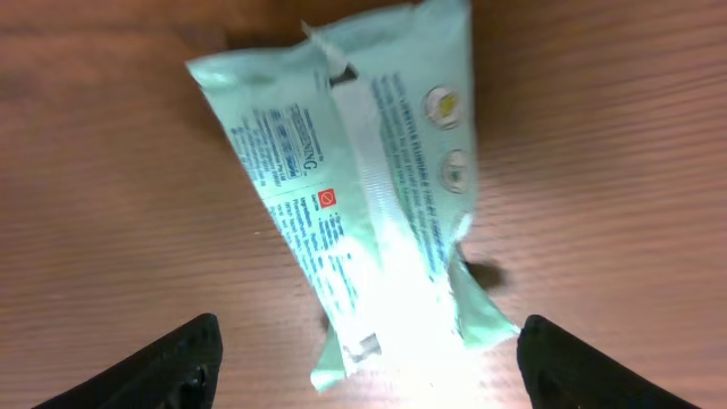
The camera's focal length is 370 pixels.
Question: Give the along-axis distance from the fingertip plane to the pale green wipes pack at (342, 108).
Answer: Approx. 3 cm

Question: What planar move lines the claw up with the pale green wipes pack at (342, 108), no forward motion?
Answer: Left: 1 cm, up: 5 cm

